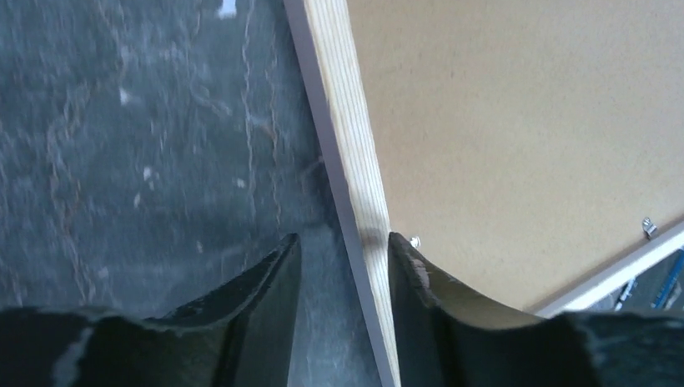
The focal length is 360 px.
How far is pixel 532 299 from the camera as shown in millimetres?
228

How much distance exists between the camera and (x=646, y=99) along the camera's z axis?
217mm

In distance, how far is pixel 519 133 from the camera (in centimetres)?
18.4

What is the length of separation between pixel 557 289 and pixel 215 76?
9.52 inches

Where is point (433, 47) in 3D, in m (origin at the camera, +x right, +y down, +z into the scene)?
(0.039, -0.062, 0.152)

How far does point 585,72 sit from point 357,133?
14.3 centimetres

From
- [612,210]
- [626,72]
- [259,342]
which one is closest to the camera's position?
[259,342]

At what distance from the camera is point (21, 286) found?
4.83 inches

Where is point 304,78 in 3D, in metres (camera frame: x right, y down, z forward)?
(-0.014, -0.044, 0.139)

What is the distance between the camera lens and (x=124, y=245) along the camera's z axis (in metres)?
0.132

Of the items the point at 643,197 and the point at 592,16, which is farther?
the point at 643,197

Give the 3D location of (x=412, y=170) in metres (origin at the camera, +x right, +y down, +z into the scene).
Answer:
(0.032, -0.010, 0.165)

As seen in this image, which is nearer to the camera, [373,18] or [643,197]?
[373,18]

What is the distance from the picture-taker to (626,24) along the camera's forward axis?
0.636ft

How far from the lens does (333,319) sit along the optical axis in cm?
18.0

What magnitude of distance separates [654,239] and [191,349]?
339 mm

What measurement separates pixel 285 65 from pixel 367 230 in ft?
0.243

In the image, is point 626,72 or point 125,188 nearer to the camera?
point 125,188

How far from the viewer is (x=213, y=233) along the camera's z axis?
0.472ft

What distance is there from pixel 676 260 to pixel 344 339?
32.9 centimetres

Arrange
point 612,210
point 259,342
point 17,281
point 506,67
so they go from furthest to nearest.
point 612,210
point 506,67
point 17,281
point 259,342

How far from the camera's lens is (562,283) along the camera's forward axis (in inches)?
9.32

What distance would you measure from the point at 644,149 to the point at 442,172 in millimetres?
163
